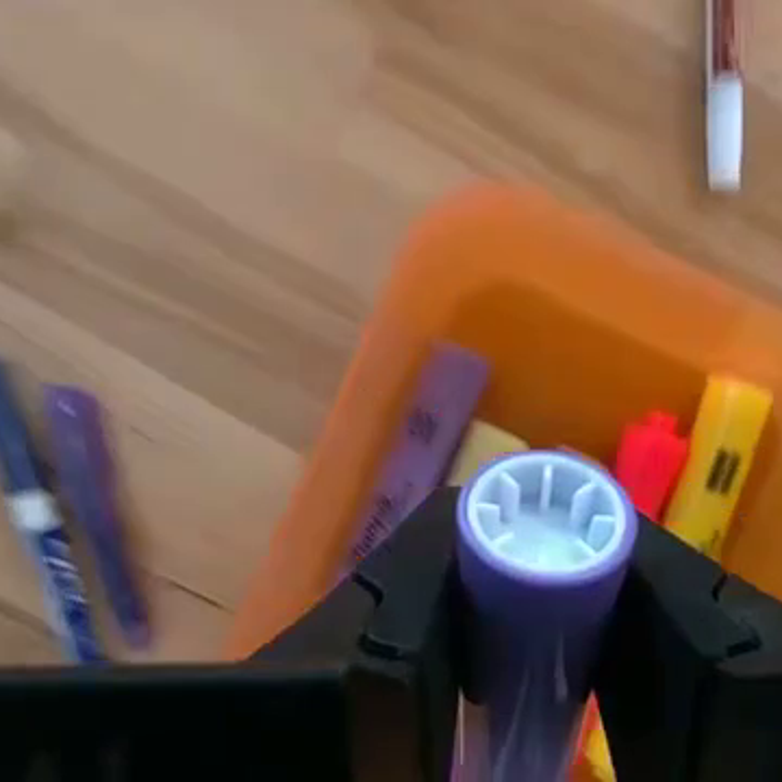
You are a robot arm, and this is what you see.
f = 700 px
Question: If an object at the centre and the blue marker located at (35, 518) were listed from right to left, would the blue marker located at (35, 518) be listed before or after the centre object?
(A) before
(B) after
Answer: (B) after

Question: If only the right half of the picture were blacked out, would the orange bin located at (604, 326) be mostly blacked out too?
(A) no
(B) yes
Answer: (B) yes

